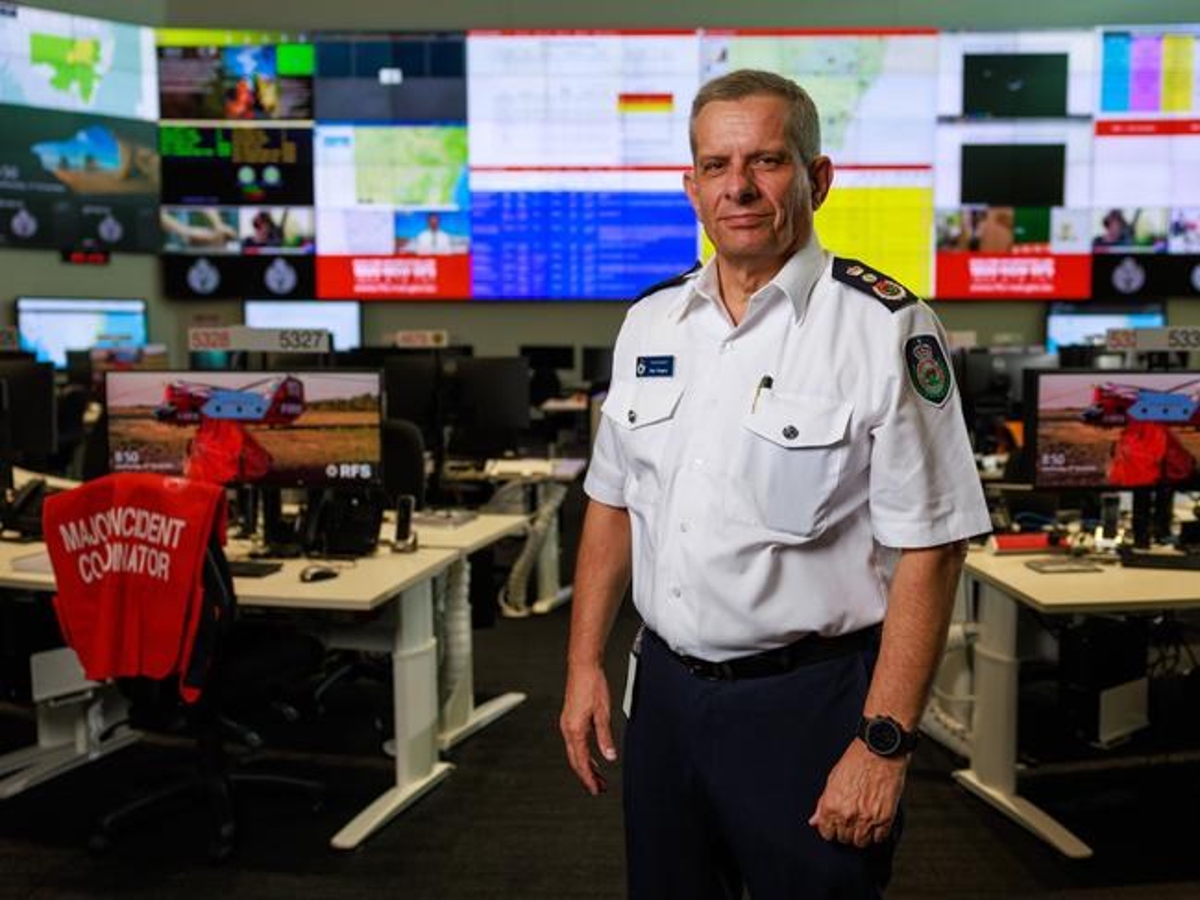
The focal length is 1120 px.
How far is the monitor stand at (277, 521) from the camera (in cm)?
326.6
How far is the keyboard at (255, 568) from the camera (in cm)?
297.7
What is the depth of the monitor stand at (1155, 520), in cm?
324.0
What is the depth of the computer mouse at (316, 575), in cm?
288.7
